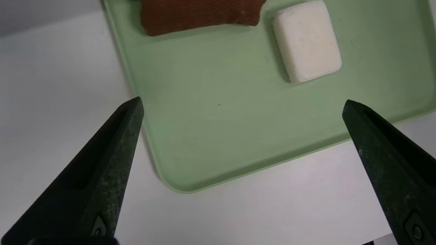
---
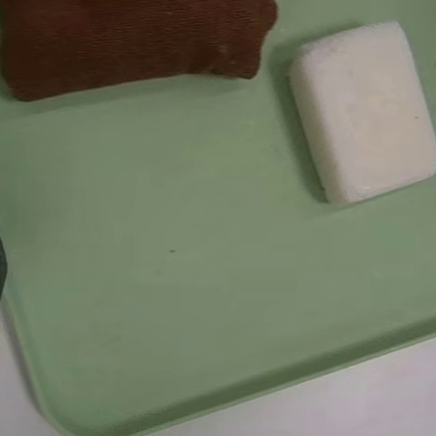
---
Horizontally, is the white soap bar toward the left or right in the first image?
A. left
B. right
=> B. right
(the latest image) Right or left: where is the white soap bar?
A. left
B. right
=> B. right
